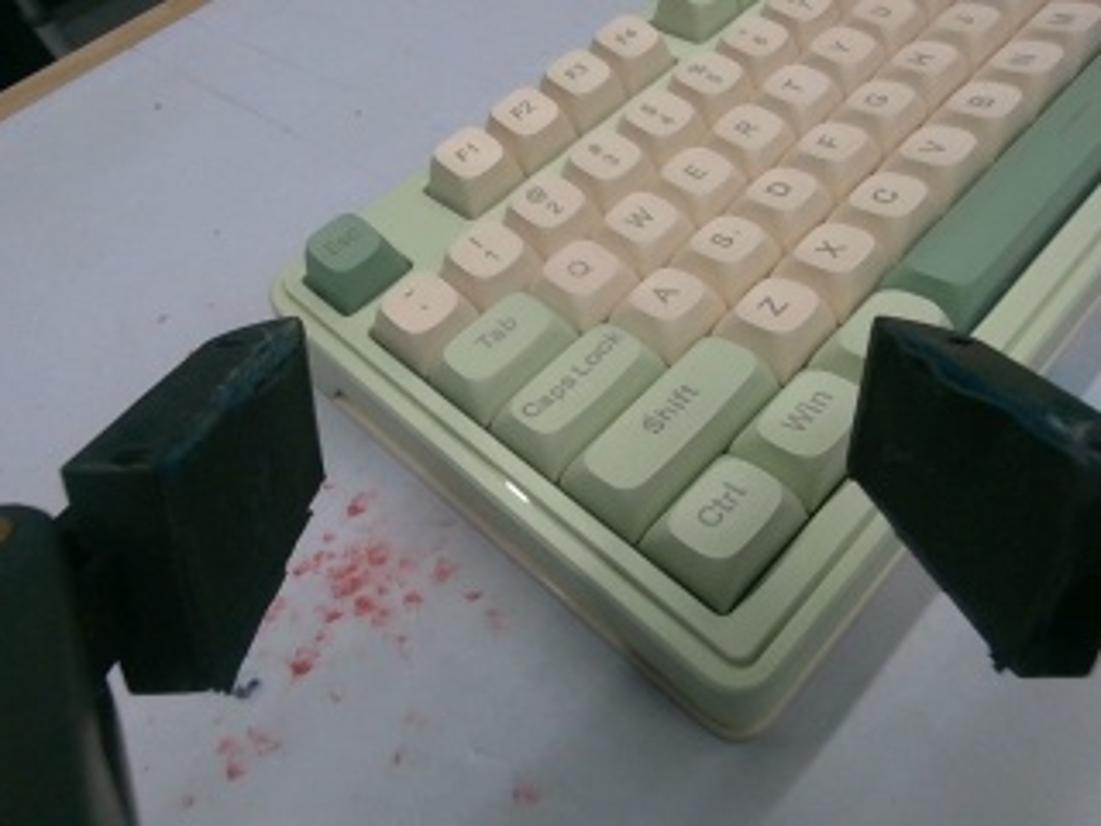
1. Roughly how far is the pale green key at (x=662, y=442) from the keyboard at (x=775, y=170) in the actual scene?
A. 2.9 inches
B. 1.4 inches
A
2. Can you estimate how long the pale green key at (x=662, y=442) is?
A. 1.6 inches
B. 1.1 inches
A
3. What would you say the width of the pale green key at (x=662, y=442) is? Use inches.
0.6 inches
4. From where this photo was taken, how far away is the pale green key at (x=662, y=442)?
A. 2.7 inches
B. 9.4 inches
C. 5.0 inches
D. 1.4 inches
C
